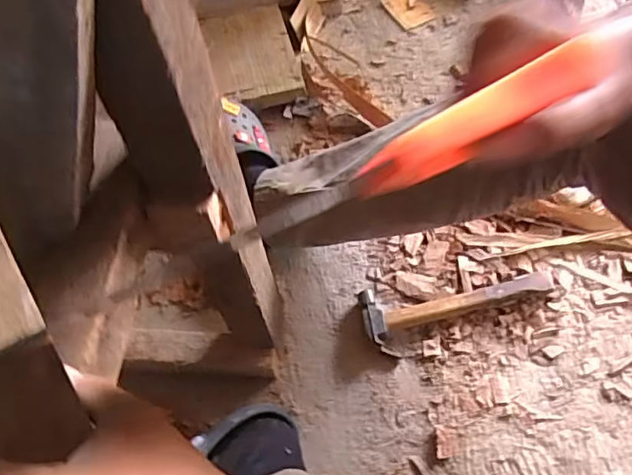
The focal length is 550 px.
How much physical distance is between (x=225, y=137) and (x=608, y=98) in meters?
0.238

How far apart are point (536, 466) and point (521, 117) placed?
1.651 feet

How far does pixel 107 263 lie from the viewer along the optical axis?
0.345 meters

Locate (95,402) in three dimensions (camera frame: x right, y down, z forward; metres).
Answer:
(-0.103, 0.077, 0.255)

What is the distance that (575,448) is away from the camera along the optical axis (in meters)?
0.611

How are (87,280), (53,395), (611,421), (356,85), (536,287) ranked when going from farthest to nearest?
1. (356,85)
2. (536,287)
3. (611,421)
4. (87,280)
5. (53,395)

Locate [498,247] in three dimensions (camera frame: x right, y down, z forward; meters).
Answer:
(0.247, 0.014, 0.732)

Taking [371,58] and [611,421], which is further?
[371,58]

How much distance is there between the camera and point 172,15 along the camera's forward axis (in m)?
0.277

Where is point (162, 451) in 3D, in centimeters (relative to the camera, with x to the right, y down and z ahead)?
(-6.6, 9.3, 23.4)

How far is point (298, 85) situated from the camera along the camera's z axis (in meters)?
0.865

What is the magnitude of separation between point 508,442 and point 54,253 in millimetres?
526

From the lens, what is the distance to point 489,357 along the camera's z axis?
66.9 cm

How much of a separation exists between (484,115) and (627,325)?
1.863 ft

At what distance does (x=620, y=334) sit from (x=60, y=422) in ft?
2.175

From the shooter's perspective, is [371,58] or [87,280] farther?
[371,58]

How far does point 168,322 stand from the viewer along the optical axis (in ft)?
2.393

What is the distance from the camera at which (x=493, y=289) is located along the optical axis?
689 millimetres

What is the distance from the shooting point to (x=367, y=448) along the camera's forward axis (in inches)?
24.56

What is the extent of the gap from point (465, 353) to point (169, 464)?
50.9 cm

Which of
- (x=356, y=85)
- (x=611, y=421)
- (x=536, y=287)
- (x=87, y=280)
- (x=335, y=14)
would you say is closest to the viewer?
(x=87, y=280)

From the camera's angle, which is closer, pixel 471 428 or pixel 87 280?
pixel 87 280

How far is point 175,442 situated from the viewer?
24.4 centimetres
